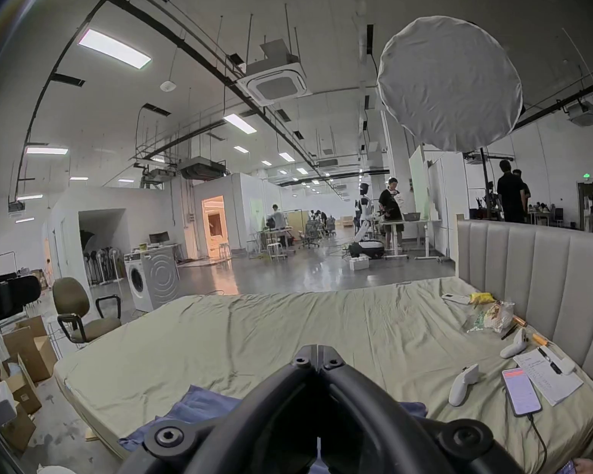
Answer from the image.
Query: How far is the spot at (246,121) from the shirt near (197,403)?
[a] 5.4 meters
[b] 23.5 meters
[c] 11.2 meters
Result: a
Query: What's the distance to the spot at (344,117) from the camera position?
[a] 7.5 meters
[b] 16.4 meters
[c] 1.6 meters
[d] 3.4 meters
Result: a
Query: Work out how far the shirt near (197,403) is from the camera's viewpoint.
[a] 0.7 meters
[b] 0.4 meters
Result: b
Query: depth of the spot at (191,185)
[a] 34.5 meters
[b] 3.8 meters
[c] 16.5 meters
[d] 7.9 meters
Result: d
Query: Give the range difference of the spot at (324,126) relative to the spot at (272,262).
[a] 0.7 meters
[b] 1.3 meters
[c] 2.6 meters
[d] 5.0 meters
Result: c
